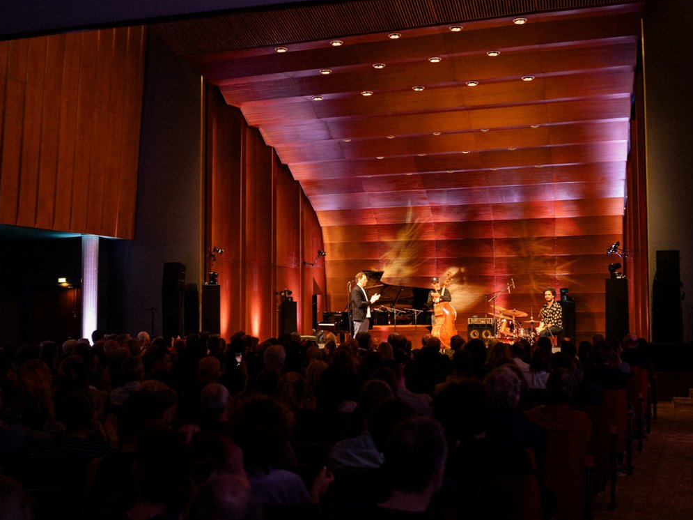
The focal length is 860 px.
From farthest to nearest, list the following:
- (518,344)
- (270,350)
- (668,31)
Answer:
(668,31)
(518,344)
(270,350)

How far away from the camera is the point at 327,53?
17847mm

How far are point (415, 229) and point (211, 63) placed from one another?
26.9 ft

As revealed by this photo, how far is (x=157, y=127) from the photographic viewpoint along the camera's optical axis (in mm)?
17738

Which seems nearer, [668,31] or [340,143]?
[668,31]

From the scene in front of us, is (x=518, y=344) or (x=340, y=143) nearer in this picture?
(x=518, y=344)

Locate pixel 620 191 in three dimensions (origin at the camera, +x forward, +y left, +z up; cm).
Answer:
(2232, -704, 176)

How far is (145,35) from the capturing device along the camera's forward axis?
1791 cm

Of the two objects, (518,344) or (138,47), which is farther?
(138,47)

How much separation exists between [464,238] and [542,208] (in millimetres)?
2218

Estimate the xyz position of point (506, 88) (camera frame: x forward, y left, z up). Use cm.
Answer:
(1907, -352, 378)

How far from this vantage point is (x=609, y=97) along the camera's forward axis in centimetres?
1916

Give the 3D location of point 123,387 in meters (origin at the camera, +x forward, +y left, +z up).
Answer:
(5.90, 1.53, -0.88)

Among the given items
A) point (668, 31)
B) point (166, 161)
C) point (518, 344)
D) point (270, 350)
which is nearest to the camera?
point (270, 350)

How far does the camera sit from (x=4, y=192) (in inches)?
549

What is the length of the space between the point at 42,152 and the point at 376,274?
28.6 ft

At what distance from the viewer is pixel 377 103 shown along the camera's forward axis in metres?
20.0

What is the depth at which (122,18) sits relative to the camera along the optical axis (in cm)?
537

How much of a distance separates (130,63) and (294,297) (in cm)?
839

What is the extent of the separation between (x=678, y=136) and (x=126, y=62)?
1051cm

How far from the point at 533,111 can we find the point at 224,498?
1912 cm

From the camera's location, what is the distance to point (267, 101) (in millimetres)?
19910

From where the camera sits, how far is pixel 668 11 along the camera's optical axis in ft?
49.4
